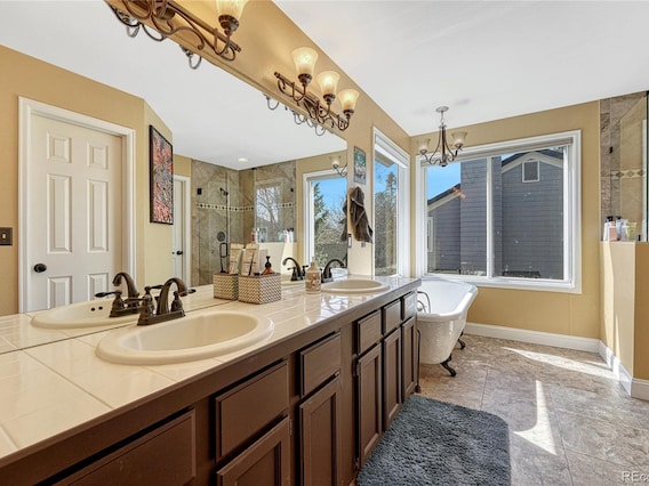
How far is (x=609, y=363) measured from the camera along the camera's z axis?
2.60m

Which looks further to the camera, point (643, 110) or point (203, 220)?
point (643, 110)

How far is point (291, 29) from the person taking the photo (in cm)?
189

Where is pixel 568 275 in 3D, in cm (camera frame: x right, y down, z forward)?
(262, 35, 315)

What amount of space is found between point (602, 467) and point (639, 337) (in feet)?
3.86

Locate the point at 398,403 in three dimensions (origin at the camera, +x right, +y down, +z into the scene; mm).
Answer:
(471, 1021, 1887)

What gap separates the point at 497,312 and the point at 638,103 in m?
2.34

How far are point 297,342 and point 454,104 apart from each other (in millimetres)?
2997

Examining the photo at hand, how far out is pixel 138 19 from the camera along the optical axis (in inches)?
44.6

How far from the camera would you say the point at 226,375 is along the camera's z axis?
2.46 ft

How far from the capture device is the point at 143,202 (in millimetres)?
1181

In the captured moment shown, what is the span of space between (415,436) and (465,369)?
3.77ft

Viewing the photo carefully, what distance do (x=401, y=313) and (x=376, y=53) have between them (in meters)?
1.87

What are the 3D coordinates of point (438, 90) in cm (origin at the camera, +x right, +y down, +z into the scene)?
(105, -141, 273)

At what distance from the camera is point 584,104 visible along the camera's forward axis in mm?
2971

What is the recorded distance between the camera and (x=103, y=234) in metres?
1.06

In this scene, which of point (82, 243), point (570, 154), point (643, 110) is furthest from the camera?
point (570, 154)

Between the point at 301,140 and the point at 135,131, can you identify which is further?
the point at 301,140

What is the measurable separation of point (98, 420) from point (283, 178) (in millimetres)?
1469

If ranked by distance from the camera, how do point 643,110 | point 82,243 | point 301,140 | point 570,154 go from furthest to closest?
point 570,154 > point 643,110 > point 301,140 > point 82,243

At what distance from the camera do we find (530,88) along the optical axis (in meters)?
2.69

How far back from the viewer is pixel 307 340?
3.48ft

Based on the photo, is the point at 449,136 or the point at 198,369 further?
the point at 449,136
